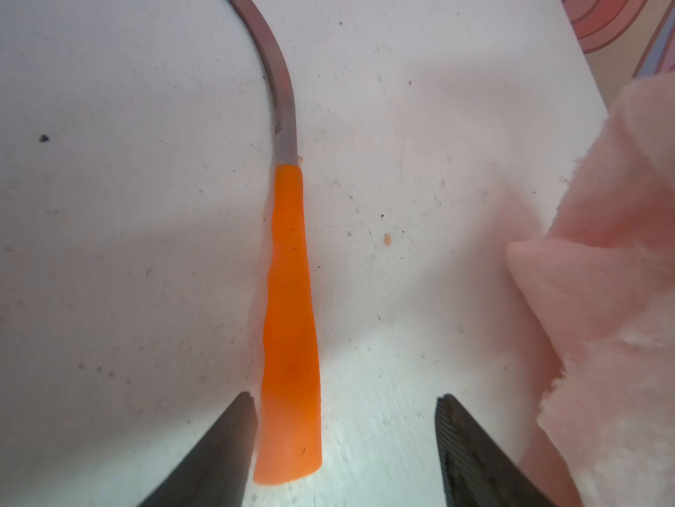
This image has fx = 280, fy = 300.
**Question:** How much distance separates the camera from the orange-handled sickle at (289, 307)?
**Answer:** Estimated at 14.6 centimeters.

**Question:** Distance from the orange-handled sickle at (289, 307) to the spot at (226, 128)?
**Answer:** They're about 10.1 centimeters apart.

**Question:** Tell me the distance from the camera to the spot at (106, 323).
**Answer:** Its depth is about 12.9 centimeters.

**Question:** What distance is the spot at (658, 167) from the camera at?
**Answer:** 11.5 centimeters or so.

